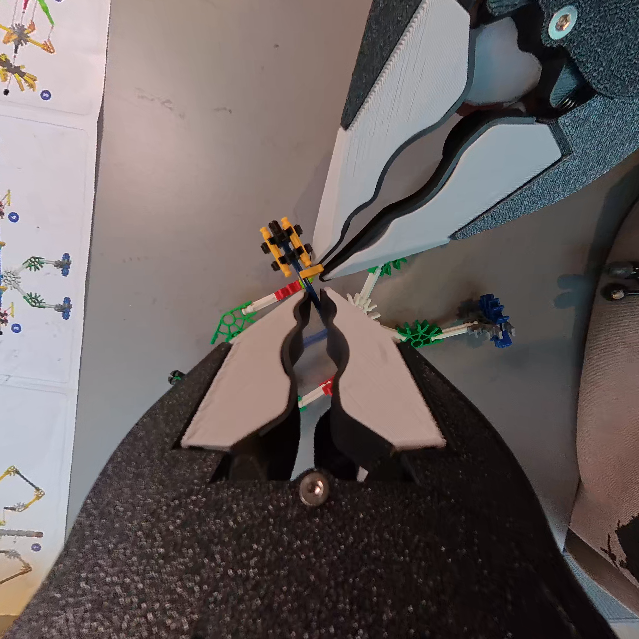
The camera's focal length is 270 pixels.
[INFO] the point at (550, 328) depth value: 8.3 inches
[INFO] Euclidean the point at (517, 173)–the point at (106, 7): 10.8 inches
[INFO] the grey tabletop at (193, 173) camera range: 7.5 inches
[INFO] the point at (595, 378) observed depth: 8.0 inches
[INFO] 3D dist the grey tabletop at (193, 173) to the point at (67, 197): 3.5 inches
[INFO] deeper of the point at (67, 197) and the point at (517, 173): the point at (67, 197)
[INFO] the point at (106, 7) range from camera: 7.0 inches
